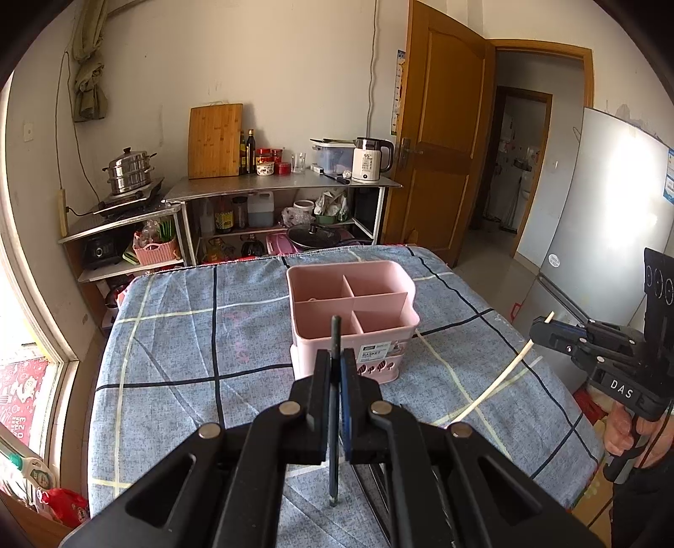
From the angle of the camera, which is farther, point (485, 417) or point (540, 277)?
point (540, 277)

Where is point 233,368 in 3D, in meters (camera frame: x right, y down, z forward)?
(-0.141, 0.111, 0.337)

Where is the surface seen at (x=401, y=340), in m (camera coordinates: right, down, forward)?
(0.080, 0.060, 0.297)

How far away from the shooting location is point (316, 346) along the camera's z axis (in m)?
0.27

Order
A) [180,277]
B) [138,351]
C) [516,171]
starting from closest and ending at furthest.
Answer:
[138,351] < [180,277] < [516,171]

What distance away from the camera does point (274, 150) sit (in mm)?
1329

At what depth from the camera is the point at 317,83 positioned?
3.885 feet

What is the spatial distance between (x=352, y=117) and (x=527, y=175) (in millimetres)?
3175

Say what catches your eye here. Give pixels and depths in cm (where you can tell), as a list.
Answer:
- pink organizer (352,312): 30.8 cm
- pale wooden chopstick (502,376)
- black chopstick (335,405)

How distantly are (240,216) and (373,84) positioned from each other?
1215mm

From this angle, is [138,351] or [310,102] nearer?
[138,351]

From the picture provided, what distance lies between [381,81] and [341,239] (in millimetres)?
1123

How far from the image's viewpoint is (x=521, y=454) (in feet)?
0.76

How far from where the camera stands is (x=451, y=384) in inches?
13.32

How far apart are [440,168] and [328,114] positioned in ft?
2.55

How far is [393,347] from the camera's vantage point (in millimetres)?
303

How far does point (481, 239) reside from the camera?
2757 millimetres

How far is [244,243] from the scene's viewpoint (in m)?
1.55
